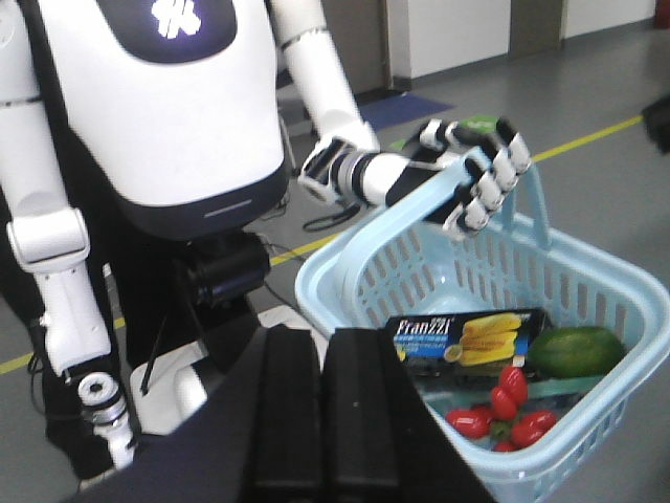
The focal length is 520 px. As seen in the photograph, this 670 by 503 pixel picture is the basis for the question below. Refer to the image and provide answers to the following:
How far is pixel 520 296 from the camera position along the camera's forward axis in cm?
57.7

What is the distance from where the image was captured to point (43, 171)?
2.375 feet

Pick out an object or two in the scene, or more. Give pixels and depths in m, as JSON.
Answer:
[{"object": "Franzzi box", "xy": [466, 337], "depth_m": 0.542}, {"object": "green fruit", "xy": [575, 351], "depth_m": 0.467}, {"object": "light blue basket", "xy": [586, 275], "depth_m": 0.466}]

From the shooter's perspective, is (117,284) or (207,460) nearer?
(207,460)

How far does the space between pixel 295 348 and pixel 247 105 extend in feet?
2.187

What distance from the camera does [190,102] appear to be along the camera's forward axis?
687 mm

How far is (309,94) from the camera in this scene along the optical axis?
0.831 meters

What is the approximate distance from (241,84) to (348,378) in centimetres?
67.5

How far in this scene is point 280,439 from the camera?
3.21 inches

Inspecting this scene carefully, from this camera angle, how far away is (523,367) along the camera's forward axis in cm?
48.6

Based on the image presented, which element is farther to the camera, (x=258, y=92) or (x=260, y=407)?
(x=258, y=92)

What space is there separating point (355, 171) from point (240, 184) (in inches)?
10.94

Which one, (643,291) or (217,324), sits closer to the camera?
(643,291)

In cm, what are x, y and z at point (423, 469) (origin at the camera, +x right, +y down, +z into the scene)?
(1.5, 3.5, 7.5)

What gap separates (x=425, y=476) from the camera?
0.074m

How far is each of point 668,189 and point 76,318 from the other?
8.235ft

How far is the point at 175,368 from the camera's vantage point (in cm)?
119.7

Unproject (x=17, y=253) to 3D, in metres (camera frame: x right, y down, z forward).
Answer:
(-0.417, 0.031, 0.712)
